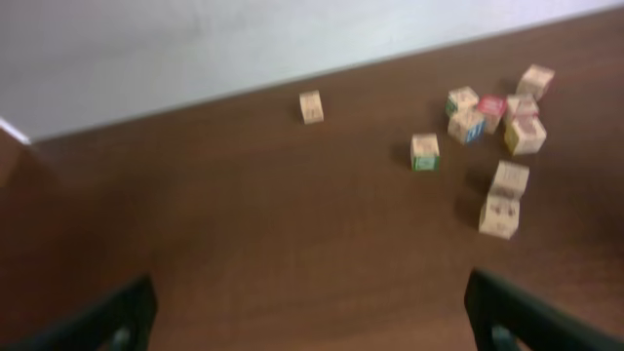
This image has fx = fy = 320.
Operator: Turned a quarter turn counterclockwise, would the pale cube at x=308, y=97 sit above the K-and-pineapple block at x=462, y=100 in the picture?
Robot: no
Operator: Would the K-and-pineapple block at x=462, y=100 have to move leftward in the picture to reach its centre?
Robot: yes
